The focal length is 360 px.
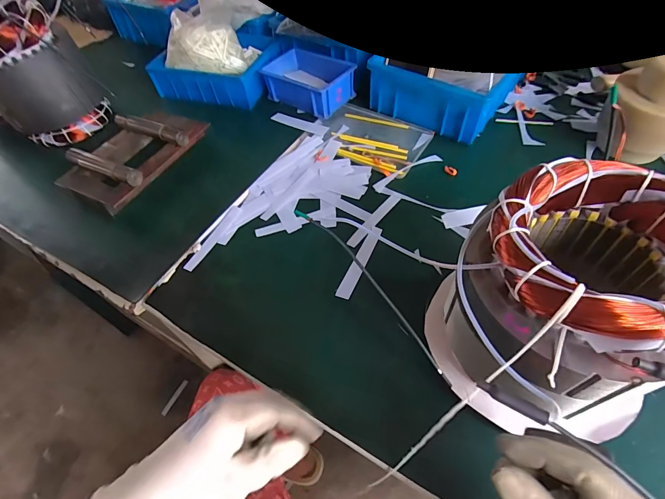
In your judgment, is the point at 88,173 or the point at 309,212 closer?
the point at 309,212

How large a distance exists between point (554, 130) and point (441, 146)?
0.594ft

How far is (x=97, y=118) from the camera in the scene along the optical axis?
0.640 m

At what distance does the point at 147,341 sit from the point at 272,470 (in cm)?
117.8

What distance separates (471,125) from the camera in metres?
0.530

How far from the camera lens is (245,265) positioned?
1.462ft

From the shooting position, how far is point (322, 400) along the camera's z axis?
13.53 inches

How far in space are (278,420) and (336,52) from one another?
1.898ft

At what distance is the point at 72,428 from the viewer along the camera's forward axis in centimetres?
104.5

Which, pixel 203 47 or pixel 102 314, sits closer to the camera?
pixel 203 47

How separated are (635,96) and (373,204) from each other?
1.197 feet

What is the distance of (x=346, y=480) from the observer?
37.08 inches

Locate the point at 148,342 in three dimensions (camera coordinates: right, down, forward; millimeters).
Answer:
(-651, 327, 1271)

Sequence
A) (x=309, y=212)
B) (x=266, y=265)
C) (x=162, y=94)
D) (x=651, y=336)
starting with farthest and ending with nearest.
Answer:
(x=162, y=94)
(x=309, y=212)
(x=266, y=265)
(x=651, y=336)

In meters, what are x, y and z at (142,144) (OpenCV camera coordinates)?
(-0.313, -0.173, 0.593)

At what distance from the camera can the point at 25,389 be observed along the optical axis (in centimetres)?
118.2

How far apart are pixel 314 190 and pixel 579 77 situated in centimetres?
55.6

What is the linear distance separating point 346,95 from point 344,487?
0.940m

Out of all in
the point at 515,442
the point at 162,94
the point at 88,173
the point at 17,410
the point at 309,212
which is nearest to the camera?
the point at 515,442

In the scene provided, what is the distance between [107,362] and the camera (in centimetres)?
125.4

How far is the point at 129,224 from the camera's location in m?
0.511

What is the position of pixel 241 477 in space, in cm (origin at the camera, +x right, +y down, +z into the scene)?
(-6.7, 16.7, 26.4)
